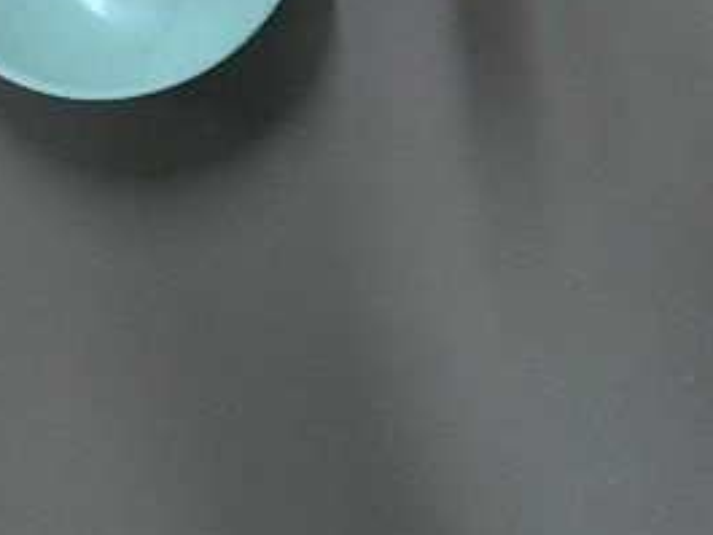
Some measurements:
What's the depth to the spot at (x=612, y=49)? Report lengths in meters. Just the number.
0.430
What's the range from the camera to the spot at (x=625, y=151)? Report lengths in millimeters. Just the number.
431
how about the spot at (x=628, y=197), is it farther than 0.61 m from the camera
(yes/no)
No.
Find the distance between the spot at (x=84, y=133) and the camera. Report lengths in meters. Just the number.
0.450
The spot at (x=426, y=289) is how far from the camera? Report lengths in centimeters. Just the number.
44.0
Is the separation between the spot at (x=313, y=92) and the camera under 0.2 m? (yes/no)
No.
